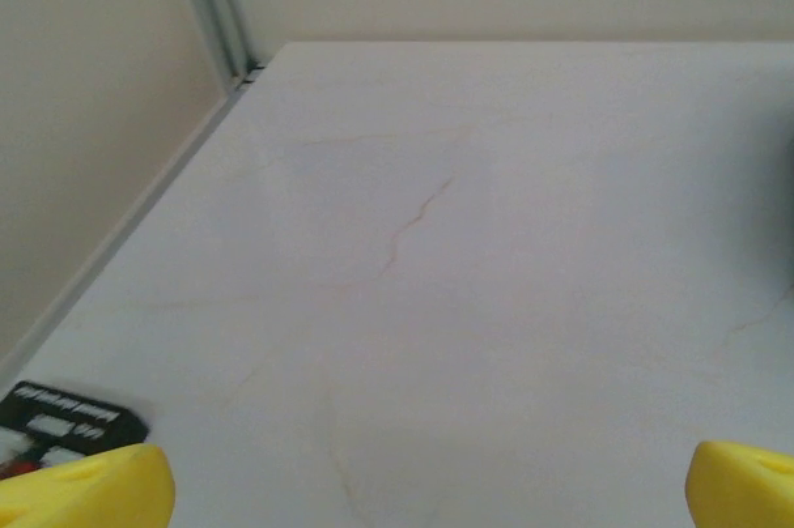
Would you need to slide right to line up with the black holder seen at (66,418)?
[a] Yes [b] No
b
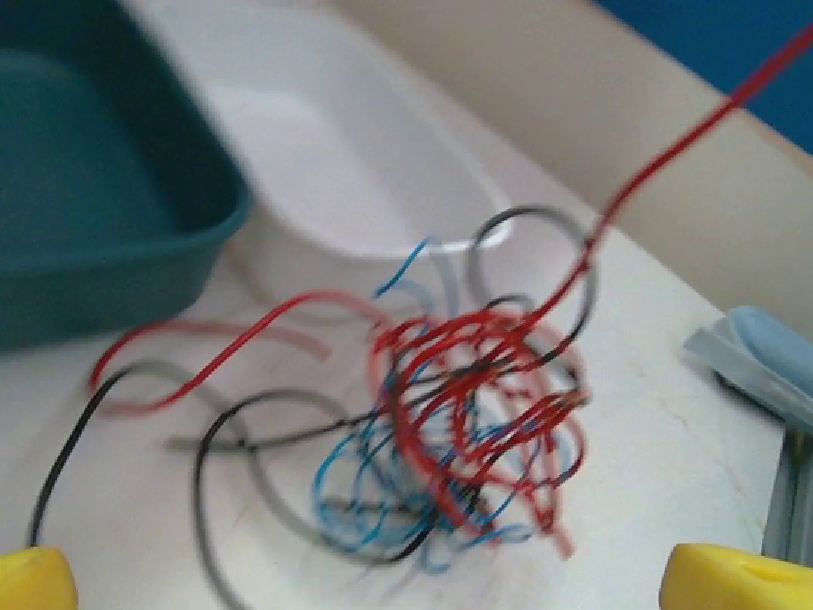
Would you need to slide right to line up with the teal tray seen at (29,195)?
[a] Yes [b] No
b
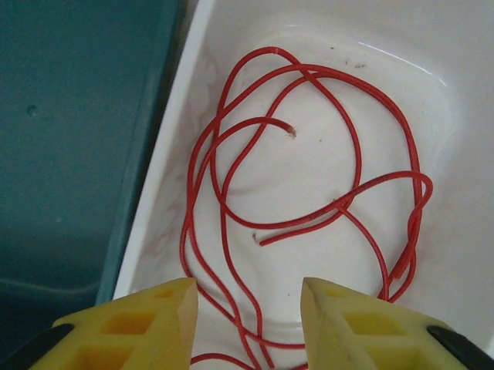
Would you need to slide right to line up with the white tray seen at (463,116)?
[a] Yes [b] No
a
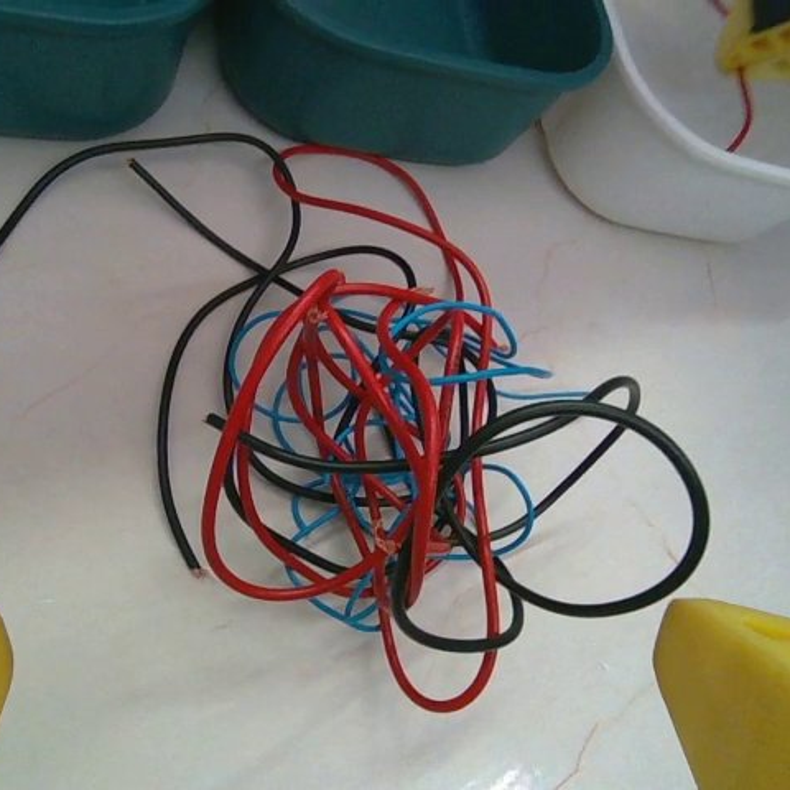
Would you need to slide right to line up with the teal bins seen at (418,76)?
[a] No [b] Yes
b
